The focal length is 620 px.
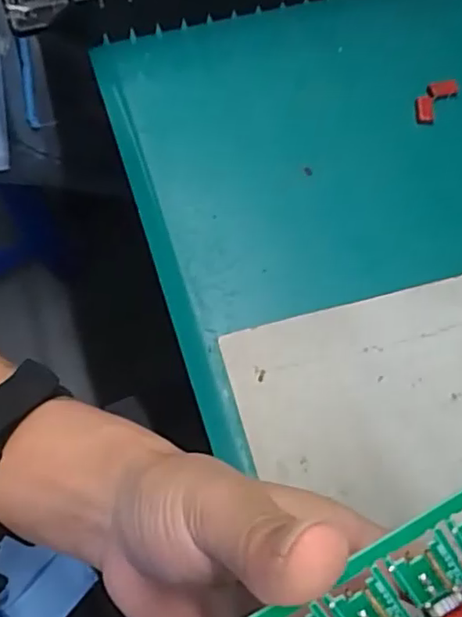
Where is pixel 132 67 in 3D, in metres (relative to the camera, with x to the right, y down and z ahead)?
(-0.055, -0.134, 0.353)

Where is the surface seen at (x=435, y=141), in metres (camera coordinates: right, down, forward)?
(0.115, -0.094, 0.353)

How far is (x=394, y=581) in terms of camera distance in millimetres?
145

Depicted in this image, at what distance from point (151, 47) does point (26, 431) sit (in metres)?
0.23

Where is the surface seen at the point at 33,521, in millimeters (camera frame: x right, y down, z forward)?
(-78, 83, 242)

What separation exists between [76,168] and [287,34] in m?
0.41

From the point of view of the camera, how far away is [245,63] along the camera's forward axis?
14.38 inches

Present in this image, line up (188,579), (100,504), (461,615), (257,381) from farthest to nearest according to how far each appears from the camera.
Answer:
(257,381) > (100,504) > (188,579) > (461,615)

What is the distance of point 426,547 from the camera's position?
14.3 centimetres

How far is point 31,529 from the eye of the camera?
24.4cm

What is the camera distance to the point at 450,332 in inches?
12.19

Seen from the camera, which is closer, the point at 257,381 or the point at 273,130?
the point at 257,381

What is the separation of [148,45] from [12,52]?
27.8cm

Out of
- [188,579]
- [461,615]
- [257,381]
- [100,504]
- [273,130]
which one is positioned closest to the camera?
[461,615]

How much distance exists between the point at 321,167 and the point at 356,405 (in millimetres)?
131

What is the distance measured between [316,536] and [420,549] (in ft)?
0.10

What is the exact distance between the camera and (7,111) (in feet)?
1.98

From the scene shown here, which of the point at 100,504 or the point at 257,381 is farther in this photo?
the point at 257,381

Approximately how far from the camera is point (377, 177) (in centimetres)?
33.7

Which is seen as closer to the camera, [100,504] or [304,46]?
[100,504]

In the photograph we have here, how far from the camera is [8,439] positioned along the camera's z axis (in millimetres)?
250

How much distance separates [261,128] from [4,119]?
0.36m

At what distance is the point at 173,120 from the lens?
344mm
